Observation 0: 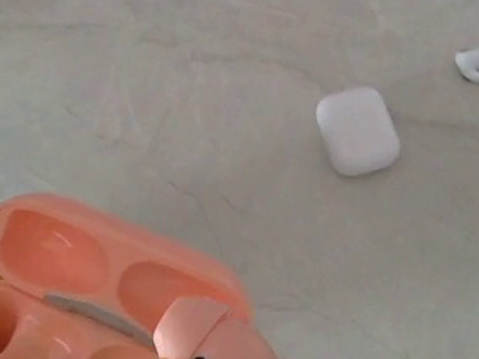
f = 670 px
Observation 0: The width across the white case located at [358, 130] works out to 0.04 m.
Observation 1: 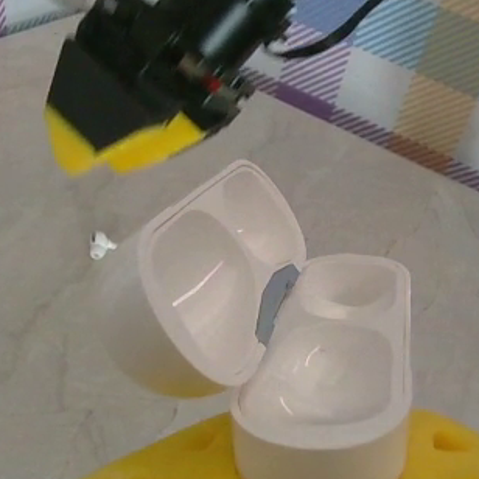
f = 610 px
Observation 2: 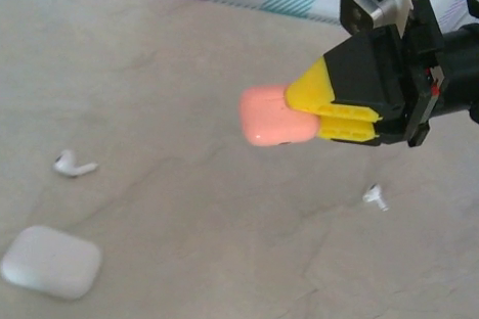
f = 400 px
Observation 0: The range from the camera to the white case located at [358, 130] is 0.42 m.
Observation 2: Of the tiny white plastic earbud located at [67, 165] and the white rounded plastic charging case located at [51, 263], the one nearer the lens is the white rounded plastic charging case.
